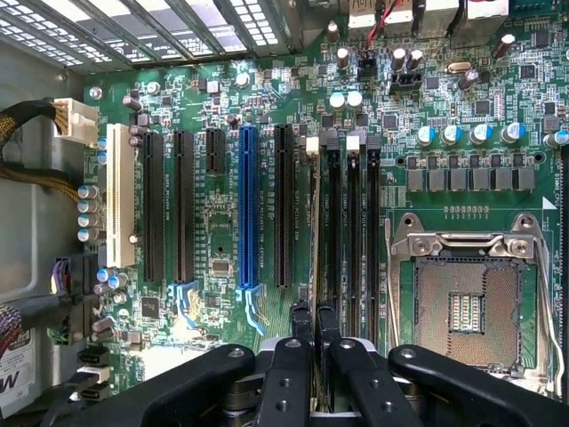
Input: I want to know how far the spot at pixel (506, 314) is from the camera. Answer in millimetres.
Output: 175
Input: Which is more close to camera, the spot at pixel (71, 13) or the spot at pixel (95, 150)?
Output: spot at pixel (71, 13)
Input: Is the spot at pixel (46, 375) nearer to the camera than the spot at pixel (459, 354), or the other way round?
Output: spot at pixel (459, 354)
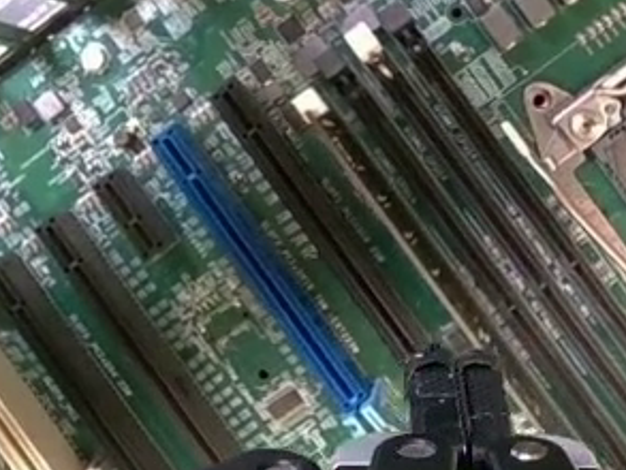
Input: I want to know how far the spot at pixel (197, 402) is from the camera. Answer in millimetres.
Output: 243
